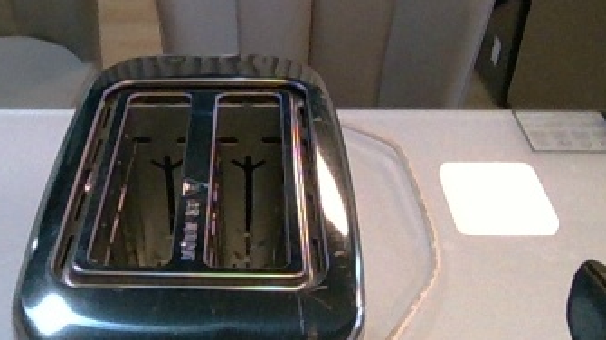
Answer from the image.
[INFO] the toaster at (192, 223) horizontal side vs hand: left
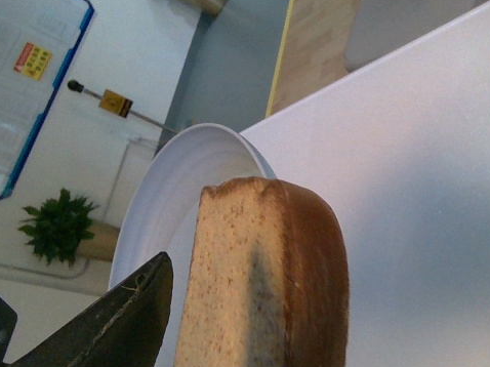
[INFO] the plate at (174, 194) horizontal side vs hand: left
